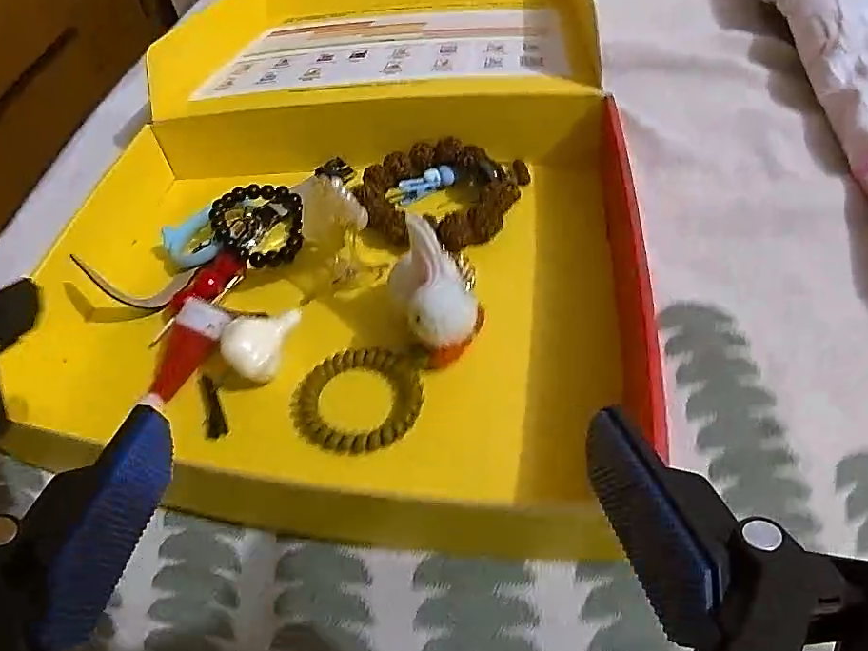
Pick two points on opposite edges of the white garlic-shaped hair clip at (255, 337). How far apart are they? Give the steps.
Physical size ~ 2.9 cm
Edges: (226, 324), (283, 350)
Size in the image = sqrt((283 - 226)**2 + (350 - 324)**2) = 63 px
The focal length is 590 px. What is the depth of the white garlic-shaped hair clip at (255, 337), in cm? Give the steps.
Distance = focal length * physical size / size in the image = 590 * 2.9 / 63 = 27.2 cm
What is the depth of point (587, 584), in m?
0.189
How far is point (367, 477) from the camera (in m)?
0.235
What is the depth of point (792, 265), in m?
0.273
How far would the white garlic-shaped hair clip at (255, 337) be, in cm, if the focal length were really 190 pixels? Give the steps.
Distance = focal length * physical size / size in the image = 190 * 2.9 / 63 = 8.7 cm
